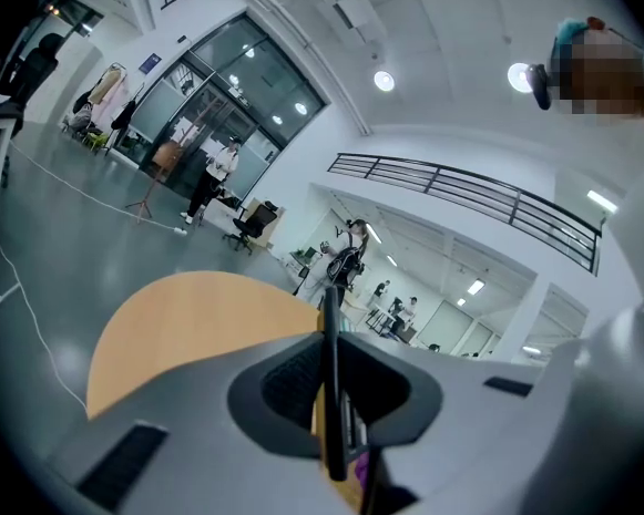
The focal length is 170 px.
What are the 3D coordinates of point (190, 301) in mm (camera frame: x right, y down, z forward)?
(-352, 121, 380)

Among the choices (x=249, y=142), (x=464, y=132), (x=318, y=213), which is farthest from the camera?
(x=318, y=213)

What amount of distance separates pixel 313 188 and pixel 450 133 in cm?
387.2

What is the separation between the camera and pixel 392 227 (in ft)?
13.471

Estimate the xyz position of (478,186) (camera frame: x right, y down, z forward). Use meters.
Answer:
(2.646, -1.189, 2.032)

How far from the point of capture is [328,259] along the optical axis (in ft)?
5.871

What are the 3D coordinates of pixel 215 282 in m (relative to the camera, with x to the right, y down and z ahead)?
(-0.371, 0.091, 0.532)

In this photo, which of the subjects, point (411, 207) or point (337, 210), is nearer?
point (411, 207)

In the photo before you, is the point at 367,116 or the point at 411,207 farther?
the point at 367,116

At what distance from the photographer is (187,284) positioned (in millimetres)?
425

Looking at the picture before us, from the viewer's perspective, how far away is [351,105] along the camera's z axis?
3.629m

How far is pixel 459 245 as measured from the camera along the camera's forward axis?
2.573 meters

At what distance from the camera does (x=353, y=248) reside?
1.727 meters

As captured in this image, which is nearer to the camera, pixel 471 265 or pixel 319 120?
pixel 471 265

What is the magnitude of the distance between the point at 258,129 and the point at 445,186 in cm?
435.7

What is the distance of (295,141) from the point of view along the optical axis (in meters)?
3.795

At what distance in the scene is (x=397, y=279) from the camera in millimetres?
5477

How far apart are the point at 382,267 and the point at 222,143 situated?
20.049ft

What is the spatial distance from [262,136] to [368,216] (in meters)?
3.594

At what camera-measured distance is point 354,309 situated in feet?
10.308

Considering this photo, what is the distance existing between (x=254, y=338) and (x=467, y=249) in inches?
140.57

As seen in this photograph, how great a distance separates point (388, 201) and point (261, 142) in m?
3.446

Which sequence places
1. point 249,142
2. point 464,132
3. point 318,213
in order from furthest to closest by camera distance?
point 318,213, point 249,142, point 464,132
